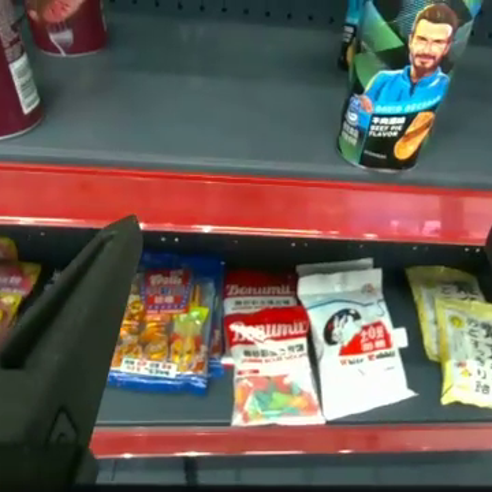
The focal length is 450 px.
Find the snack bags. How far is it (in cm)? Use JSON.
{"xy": [257, 349], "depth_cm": 63.2}
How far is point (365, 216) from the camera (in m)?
0.314
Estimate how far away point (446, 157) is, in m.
0.344
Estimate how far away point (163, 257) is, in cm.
72.4
